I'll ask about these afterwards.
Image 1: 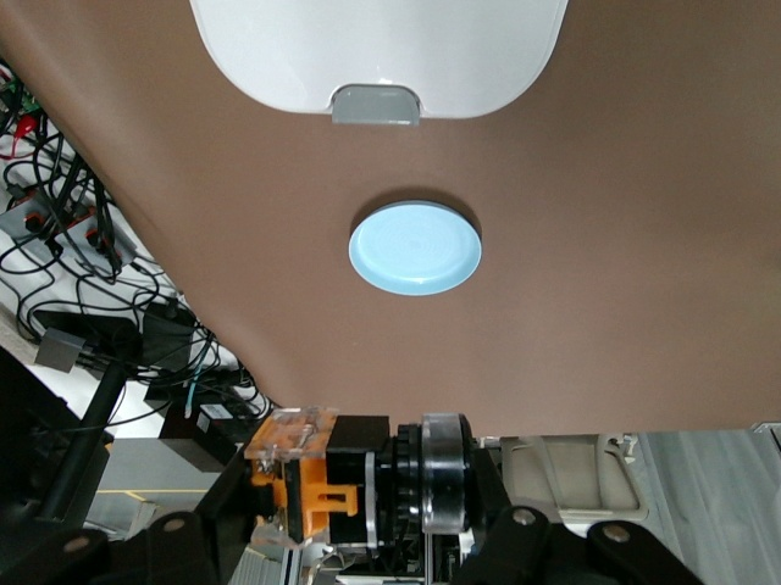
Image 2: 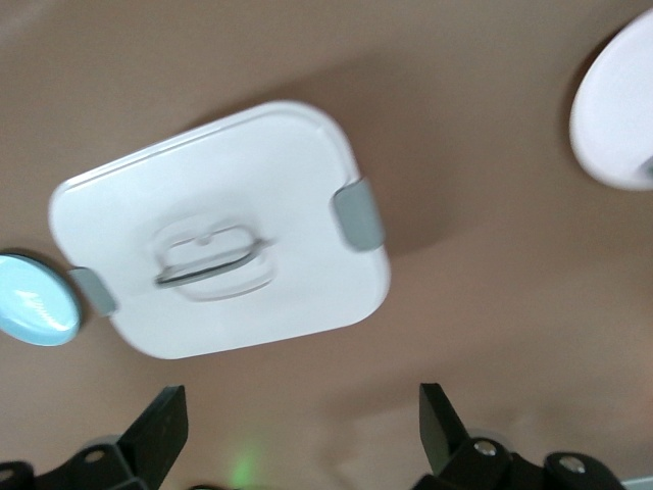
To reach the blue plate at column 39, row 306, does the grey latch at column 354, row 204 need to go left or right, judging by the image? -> left
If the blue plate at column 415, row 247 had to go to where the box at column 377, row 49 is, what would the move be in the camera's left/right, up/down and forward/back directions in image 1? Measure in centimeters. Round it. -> 4 centimeters left; 10 centimeters up; 36 centimeters back
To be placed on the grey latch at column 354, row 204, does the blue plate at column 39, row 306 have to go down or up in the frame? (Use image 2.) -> up
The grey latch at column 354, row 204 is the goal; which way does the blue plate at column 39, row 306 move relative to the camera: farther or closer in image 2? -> closer
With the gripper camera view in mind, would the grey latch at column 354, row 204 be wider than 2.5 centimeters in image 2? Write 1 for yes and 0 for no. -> 1
